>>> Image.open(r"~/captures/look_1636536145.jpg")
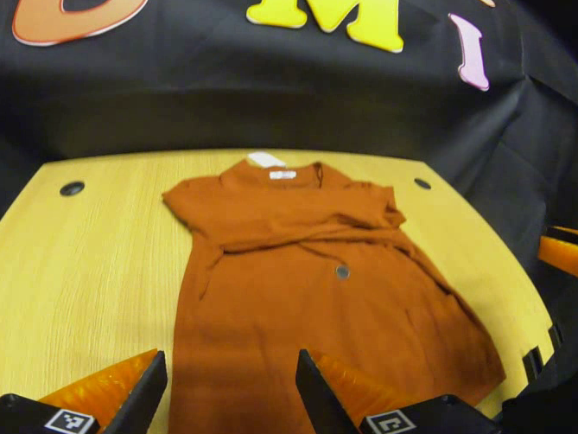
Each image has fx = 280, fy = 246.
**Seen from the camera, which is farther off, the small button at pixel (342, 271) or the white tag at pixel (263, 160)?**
The white tag, by depth.

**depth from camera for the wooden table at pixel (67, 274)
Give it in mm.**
Around 267 mm.

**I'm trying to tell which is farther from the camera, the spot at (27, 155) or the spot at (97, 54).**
The spot at (27, 155), I'd say.

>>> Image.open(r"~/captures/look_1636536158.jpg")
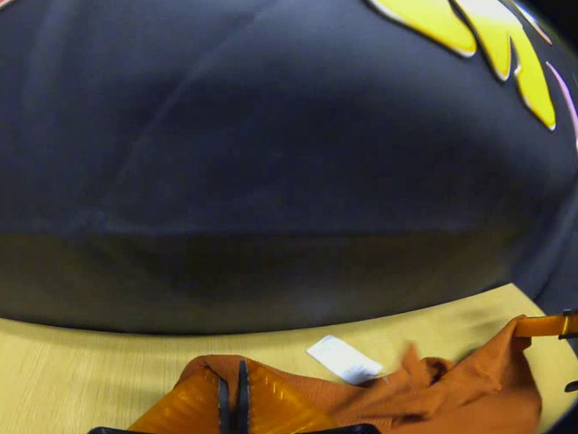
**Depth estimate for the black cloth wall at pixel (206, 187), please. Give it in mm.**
165 mm from the camera.

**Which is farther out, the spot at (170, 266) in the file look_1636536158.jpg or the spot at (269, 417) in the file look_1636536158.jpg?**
The spot at (170, 266) in the file look_1636536158.jpg is the farther one.

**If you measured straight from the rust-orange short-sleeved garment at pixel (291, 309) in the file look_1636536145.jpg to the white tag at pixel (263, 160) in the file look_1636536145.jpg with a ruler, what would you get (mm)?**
About 402 mm apart.

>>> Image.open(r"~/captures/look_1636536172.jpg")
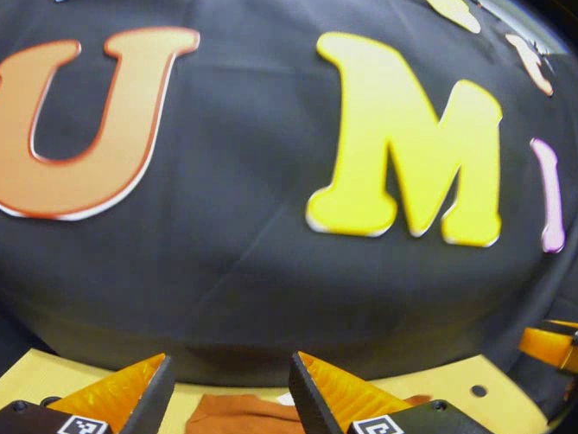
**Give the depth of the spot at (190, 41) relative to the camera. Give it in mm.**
The camera is 292 mm from the spot at (190, 41).

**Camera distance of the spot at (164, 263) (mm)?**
Around 311 mm.

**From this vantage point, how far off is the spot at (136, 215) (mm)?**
Maybe 300 mm.

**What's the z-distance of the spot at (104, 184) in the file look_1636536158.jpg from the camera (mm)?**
About 141 mm from the camera.

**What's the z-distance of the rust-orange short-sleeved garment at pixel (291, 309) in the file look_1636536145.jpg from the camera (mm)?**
It's roughly 298 mm from the lens.

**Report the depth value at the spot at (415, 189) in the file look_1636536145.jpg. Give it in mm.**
Depth: 654 mm.

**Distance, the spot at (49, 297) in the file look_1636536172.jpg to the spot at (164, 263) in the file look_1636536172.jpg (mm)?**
It's about 200 mm.

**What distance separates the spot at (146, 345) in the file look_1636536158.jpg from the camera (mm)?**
It's 235 mm away.

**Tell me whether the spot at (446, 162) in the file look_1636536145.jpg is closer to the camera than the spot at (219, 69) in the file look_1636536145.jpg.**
Nope.

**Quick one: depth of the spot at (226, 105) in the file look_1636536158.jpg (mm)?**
Looks like 144 mm.

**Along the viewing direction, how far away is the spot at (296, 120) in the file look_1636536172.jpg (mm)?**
Approximately 324 mm.

